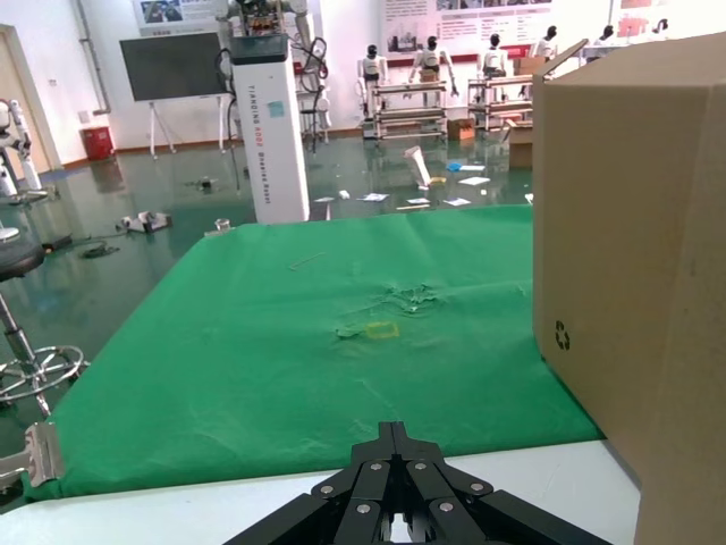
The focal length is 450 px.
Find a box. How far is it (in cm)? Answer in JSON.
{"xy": [631, 136], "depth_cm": 25.3}
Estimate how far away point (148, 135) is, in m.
6.14
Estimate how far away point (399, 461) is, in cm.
13.6
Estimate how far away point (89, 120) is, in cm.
571.5
